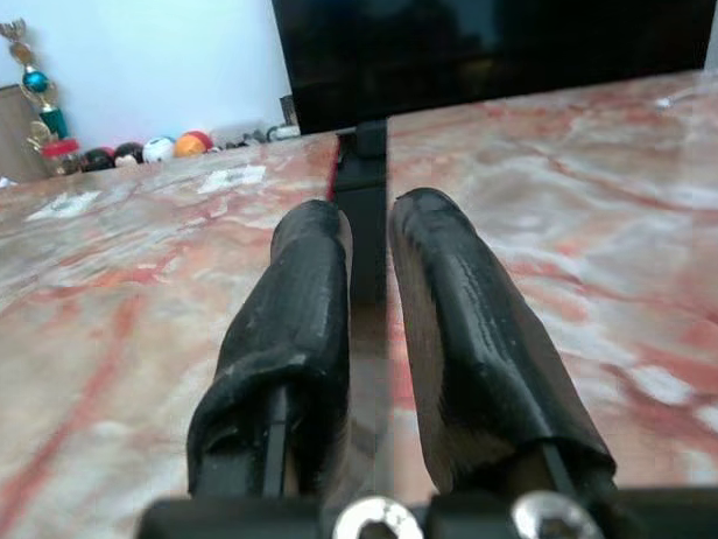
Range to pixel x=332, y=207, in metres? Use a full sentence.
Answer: The distance from the camera to pixel x=332, y=207 is 0.100 metres.
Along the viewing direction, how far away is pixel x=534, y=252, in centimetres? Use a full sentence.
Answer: Pixel x=534, y=252 sits 38.8 centimetres from the camera.
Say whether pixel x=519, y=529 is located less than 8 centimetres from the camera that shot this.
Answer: yep
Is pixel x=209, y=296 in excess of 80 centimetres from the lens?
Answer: nope
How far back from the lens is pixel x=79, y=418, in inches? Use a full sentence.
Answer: Pixel x=79, y=418 has a depth from the camera of 12.5 inches.
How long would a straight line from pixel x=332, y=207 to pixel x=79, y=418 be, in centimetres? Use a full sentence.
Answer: From pixel x=332, y=207 to pixel x=79, y=418 it is 30.7 centimetres.
